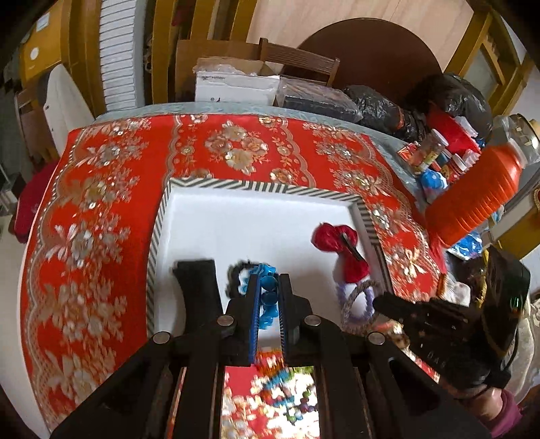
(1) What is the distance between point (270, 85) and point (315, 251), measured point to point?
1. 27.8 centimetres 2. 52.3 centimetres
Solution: 2.
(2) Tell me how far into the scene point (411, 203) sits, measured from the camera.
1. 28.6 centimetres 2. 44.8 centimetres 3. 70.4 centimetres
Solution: 2.
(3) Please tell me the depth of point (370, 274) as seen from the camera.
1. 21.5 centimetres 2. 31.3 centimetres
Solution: 2.
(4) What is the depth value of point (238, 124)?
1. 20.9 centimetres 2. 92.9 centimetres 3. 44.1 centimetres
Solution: 3.
